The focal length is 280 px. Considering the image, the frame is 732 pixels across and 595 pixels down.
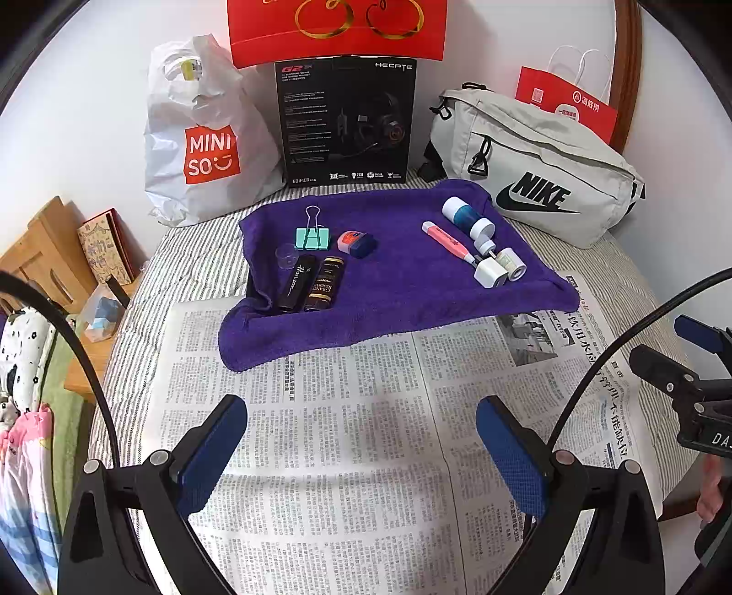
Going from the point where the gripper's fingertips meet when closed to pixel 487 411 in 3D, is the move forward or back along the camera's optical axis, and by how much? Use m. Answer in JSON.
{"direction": "back", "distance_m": 0.033}

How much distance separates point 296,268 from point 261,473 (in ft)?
0.694

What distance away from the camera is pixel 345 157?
41.3cm

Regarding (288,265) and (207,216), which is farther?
(207,216)

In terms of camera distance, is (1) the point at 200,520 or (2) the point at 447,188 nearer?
(1) the point at 200,520

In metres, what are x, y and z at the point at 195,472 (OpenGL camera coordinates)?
(-0.049, -0.045, -0.062)

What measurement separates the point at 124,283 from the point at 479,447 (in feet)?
2.785

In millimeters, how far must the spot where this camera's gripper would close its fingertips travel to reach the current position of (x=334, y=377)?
115

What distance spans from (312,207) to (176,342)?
24.4 centimetres

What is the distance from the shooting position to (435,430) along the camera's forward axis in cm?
20.9

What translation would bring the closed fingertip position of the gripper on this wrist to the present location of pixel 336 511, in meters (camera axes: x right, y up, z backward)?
(-0.018, -0.104, -0.036)

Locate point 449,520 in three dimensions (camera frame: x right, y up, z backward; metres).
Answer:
(0.064, -0.148, -0.160)

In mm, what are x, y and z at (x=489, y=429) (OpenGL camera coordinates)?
(49, -43, -95)

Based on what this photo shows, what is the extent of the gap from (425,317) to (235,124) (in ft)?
1.097

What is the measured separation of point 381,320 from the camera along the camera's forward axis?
0.825 ft

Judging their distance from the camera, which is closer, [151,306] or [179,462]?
[179,462]

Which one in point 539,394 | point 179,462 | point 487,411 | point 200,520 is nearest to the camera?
point 179,462

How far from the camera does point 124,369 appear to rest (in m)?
0.235

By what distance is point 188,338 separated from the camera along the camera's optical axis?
26.1 centimetres

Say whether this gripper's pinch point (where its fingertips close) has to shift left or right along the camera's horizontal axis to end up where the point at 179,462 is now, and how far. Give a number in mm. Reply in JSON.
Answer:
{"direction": "left", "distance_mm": 53}

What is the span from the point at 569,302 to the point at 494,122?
284mm

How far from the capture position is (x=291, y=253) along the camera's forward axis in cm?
33.3

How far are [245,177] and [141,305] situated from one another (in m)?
0.239

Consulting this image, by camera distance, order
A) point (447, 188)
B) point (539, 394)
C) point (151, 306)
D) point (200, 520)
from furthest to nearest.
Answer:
point (447, 188), point (151, 306), point (539, 394), point (200, 520)

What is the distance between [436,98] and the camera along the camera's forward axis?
1.263ft

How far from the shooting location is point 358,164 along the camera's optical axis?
1.395ft

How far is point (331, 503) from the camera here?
170 mm
